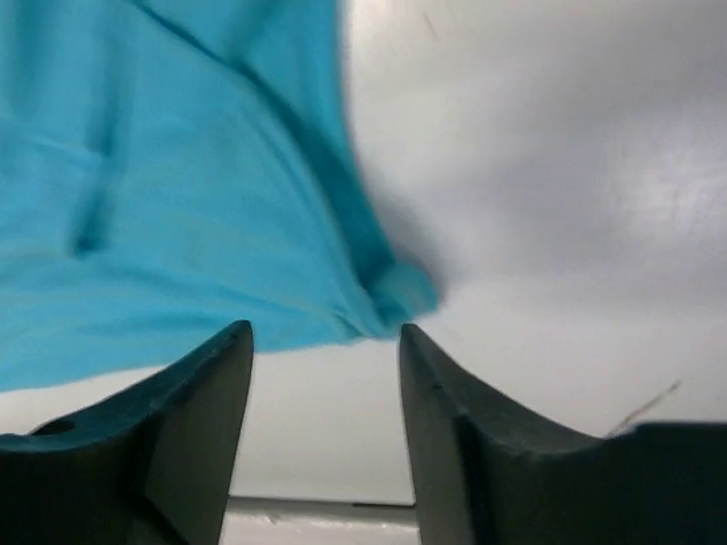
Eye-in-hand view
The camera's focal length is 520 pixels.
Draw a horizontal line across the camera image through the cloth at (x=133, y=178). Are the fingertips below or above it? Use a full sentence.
In the camera image, the fingertips are below the cloth at (x=133, y=178).
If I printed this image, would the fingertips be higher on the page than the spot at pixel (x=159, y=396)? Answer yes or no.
Yes.
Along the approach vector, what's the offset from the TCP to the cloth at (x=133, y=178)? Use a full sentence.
Ignoring sideways offset, the cloth at (x=133, y=178) is ahead of the fingertips along the approach axis by 0.113 metres.
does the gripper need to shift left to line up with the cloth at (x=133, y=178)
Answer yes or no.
Yes
